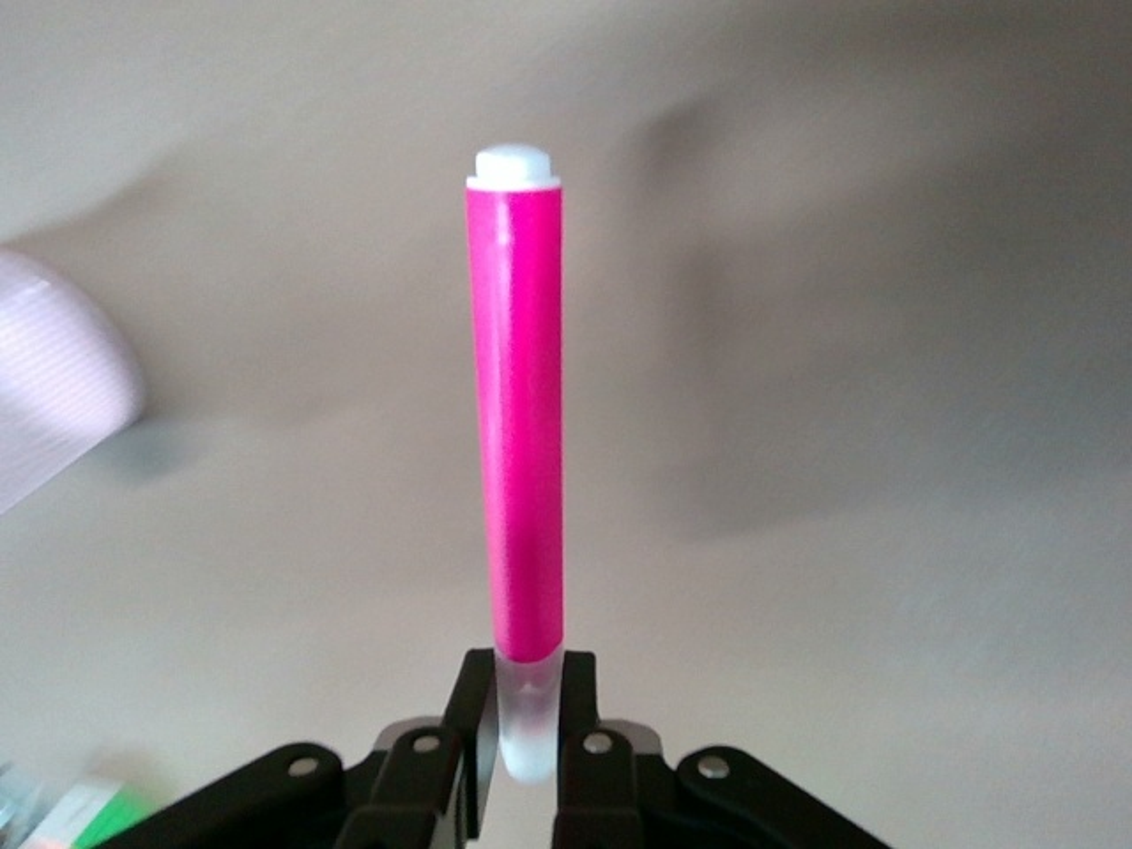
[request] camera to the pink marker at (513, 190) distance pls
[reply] Approx. 102 mm.
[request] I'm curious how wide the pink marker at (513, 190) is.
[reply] Approx. 15 mm.
